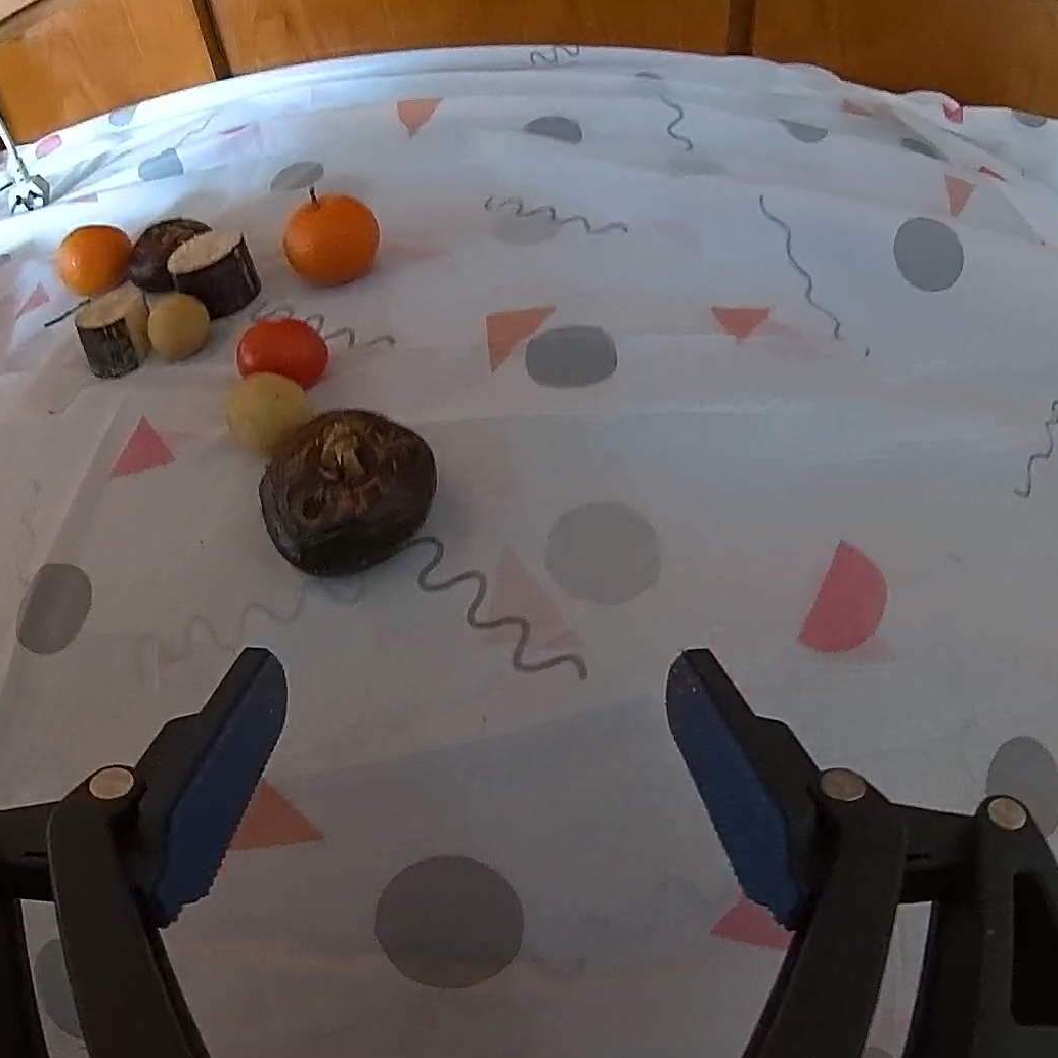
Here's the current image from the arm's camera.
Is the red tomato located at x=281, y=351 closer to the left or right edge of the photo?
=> Left
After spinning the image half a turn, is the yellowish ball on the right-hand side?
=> Yes
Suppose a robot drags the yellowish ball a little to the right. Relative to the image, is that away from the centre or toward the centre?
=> Toward the centre
